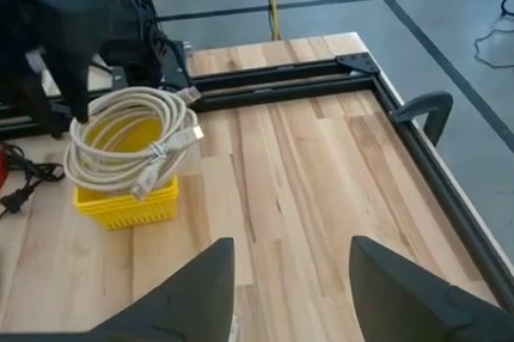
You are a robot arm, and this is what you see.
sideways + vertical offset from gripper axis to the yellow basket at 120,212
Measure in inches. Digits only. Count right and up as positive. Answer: -6.8, -5.1
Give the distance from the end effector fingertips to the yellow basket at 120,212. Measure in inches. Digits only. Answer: 15.1
